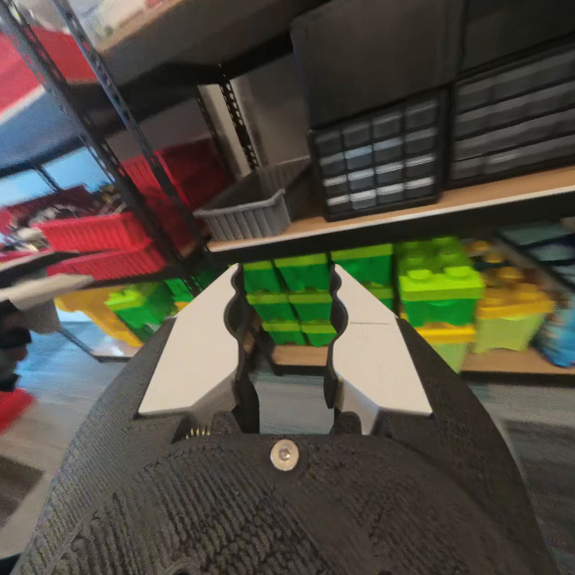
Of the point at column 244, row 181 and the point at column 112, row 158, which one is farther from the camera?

The point at column 244, row 181.

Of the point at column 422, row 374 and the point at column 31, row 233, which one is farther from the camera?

The point at column 31, row 233.

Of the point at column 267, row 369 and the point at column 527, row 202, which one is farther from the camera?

The point at column 267, row 369.

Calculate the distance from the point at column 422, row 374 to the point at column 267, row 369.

Roughly 1.183 m.

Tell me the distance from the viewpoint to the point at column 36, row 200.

Roughly 1.189 m.

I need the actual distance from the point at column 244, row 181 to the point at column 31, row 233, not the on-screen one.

Roughly 0.800 m.

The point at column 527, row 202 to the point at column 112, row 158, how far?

Roughly 0.961 m.

